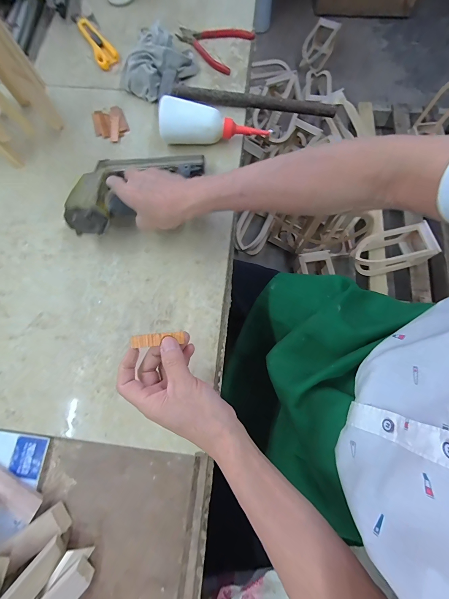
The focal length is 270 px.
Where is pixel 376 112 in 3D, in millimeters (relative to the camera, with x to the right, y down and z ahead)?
(719, -885, 1258)

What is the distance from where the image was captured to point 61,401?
353 millimetres

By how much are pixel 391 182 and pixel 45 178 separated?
1.677ft

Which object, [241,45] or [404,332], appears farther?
[241,45]

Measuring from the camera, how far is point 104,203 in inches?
14.77

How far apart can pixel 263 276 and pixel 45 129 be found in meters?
0.467

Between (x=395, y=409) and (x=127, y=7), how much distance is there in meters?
0.870

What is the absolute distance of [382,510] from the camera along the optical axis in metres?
0.235

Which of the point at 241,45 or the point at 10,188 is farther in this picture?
the point at 241,45

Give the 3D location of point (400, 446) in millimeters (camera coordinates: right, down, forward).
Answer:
(158, 132, 239)

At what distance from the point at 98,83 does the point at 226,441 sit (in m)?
0.663

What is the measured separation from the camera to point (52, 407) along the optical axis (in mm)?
352

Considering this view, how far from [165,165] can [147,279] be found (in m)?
0.184

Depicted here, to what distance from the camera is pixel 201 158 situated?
1.419 feet

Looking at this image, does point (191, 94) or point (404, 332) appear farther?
point (191, 94)

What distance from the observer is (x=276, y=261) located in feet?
3.803

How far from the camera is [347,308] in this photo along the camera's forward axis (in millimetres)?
430

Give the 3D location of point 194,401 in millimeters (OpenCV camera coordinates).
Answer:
(-28, 94, 244)

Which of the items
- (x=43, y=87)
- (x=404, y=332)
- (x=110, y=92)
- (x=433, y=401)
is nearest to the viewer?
(x=433, y=401)

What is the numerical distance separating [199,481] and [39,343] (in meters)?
0.292

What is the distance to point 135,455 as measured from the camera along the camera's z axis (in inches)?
13.45

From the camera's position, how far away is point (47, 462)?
0.345m

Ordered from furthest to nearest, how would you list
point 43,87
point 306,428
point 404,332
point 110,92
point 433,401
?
point 110,92
point 43,87
point 306,428
point 404,332
point 433,401
